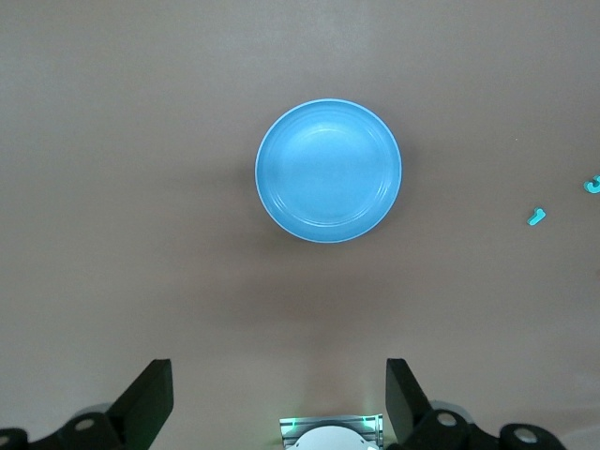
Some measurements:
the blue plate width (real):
19.6 cm
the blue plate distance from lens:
50.9 cm
